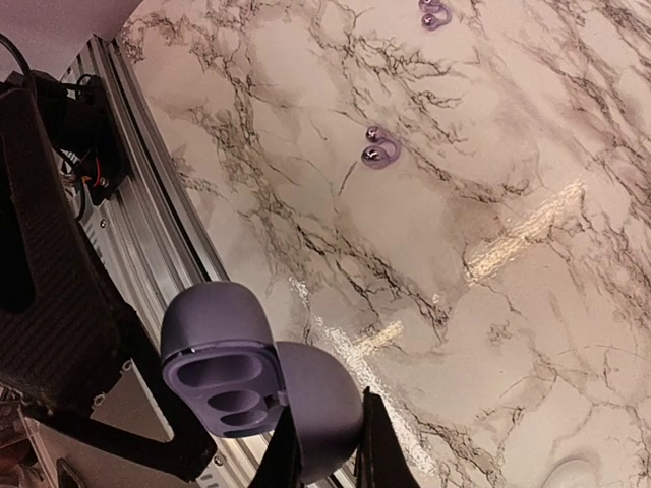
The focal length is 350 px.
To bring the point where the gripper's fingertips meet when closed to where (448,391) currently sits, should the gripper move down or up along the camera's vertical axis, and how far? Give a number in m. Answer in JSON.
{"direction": "down", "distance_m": 0.049}

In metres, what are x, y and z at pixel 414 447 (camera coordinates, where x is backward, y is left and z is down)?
(-0.214, -0.069, 0.147)

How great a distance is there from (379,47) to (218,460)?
37.8cm

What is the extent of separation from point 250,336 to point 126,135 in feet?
1.21

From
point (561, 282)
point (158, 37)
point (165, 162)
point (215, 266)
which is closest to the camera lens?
point (561, 282)

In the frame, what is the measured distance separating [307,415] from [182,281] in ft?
0.83

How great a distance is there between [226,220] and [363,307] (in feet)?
0.44

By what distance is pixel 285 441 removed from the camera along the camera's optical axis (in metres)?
0.07

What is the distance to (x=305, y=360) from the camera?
3.12 inches

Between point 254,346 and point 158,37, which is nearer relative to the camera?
point 254,346

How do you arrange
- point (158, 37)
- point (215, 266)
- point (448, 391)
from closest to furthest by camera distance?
1. point (448, 391)
2. point (215, 266)
3. point (158, 37)

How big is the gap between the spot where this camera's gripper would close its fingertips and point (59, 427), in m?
0.10

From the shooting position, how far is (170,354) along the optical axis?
0.219 feet

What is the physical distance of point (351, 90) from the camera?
9.94 inches

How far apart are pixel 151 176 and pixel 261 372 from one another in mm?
309

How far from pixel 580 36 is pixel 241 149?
11.71 inches

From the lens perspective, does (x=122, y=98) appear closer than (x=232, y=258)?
No

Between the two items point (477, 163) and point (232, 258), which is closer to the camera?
point (477, 163)

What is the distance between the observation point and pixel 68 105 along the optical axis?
0.983ft

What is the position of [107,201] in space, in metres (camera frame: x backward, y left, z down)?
(-0.348, 0.238, -0.045)

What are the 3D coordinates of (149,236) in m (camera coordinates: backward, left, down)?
(-0.318, 0.165, -0.005)

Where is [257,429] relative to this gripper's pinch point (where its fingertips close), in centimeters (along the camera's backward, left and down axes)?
(-0.7, 2.0, 0.8)

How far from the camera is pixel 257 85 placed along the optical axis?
285 millimetres

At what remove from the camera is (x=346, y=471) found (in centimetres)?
22.8

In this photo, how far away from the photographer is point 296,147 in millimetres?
266

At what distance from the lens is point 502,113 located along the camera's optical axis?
0.689 feet

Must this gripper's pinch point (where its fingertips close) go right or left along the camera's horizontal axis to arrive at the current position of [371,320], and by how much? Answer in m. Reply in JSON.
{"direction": "right", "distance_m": 0.036}
